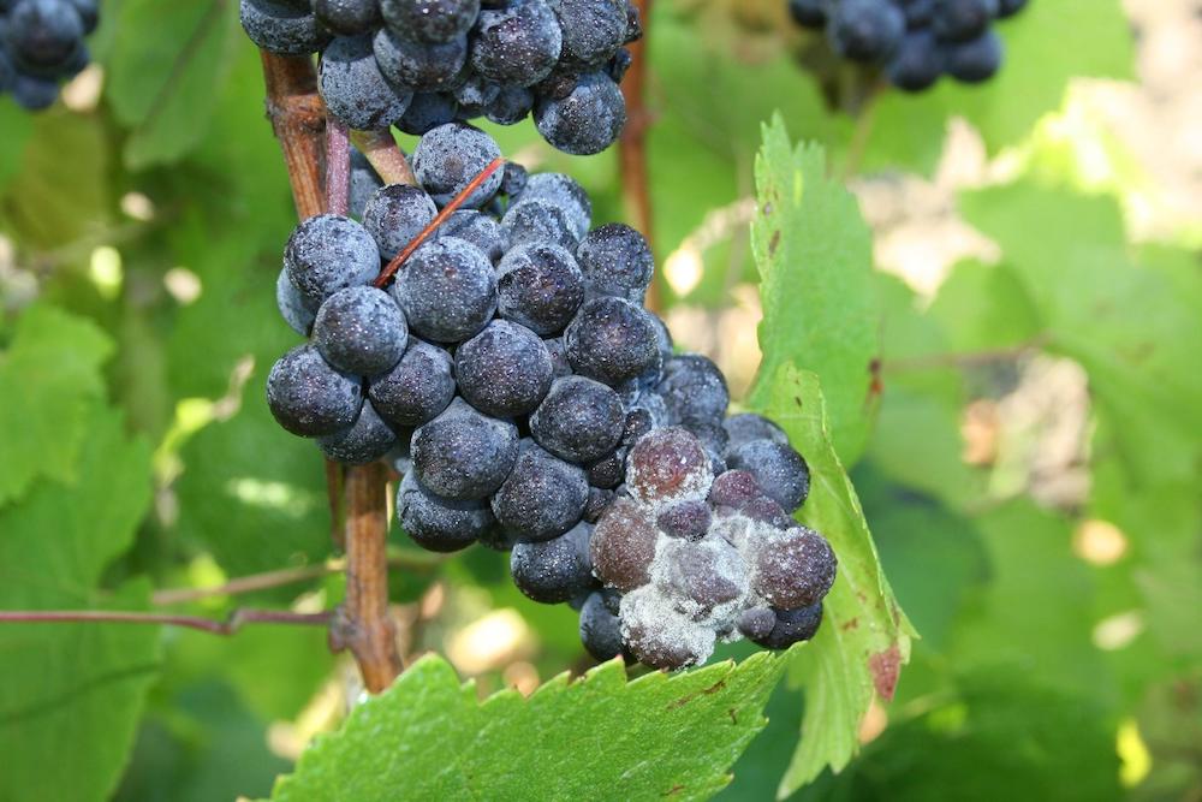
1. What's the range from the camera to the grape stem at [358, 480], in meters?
Approximately 0.267 m.
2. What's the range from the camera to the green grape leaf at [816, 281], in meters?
Approximately 0.295 m.
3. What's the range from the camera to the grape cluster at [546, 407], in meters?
Approximately 0.238 m.
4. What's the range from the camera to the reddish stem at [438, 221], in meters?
Approximately 0.235 m.
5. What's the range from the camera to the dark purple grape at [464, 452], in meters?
Approximately 0.233 m.
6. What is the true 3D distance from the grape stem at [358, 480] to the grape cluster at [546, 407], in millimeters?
Around 42 mm.
